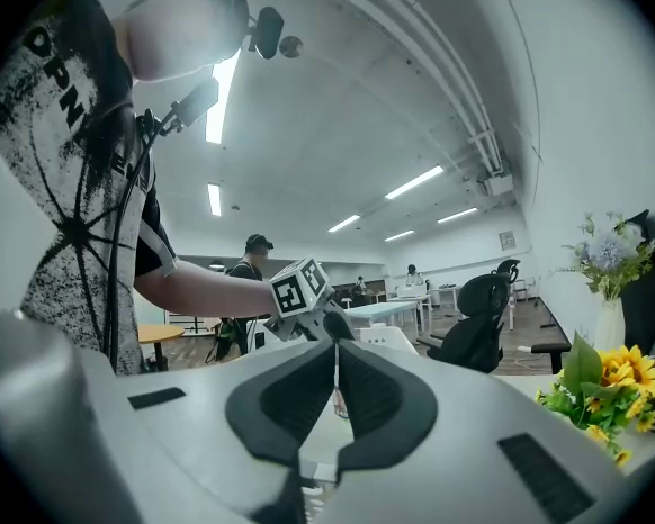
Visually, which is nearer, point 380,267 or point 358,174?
point 358,174

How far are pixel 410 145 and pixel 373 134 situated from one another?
826 millimetres

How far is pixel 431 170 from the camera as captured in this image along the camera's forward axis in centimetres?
229.5

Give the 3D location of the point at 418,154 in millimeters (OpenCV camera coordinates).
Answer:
(1873, -2238, 2889)

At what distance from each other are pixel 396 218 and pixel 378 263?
1801 millimetres

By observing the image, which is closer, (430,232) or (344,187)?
(344,187)

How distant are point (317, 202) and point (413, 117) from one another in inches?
133.11

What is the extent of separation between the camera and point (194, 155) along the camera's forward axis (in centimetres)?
254.1

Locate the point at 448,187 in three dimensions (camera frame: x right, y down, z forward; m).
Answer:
(3.299, -2.036, 3.773)

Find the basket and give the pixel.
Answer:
(313, 500)

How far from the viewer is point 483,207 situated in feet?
12.491

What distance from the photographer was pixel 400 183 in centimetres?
393.9

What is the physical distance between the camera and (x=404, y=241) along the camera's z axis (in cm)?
596.4

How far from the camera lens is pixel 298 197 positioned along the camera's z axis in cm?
451.3

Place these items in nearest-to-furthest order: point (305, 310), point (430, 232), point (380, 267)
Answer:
point (305, 310) → point (430, 232) → point (380, 267)

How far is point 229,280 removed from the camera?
309mm

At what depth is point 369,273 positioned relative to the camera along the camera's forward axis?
599.8 centimetres

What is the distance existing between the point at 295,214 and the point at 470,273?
5995mm
